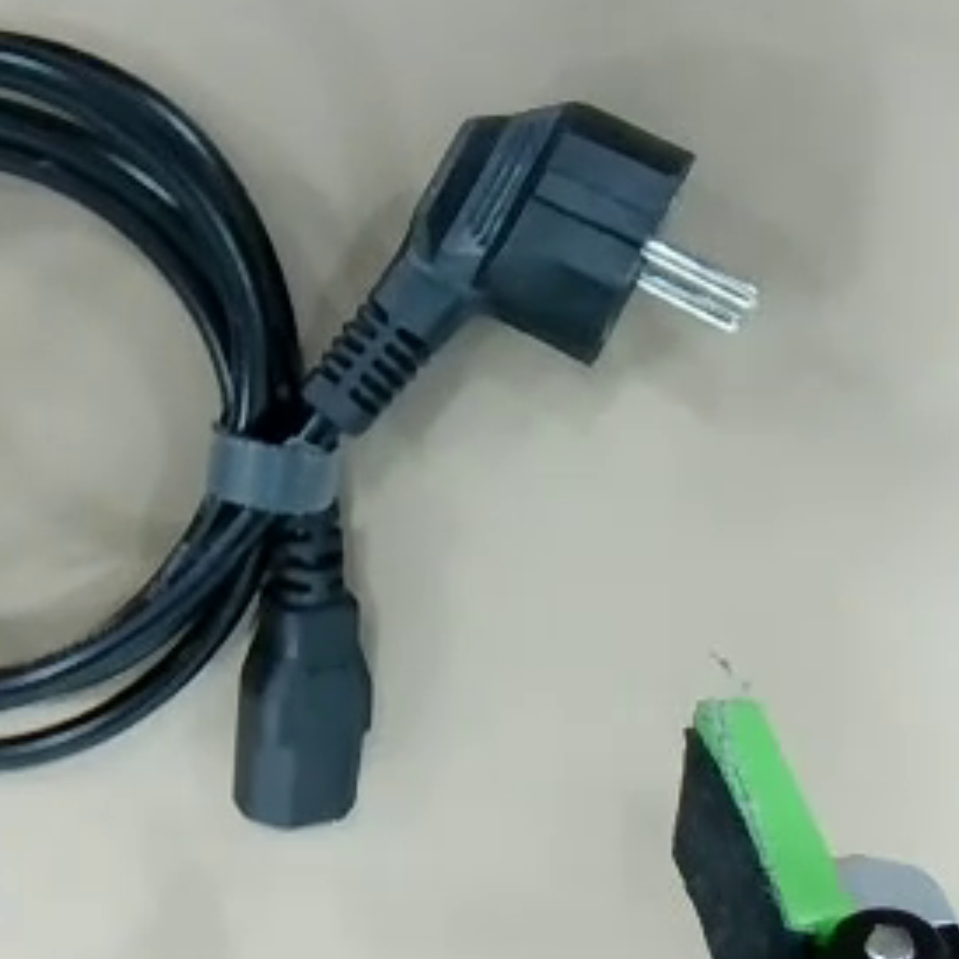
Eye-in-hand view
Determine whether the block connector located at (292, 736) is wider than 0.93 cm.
yep
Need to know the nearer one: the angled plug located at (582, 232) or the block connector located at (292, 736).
the angled plug
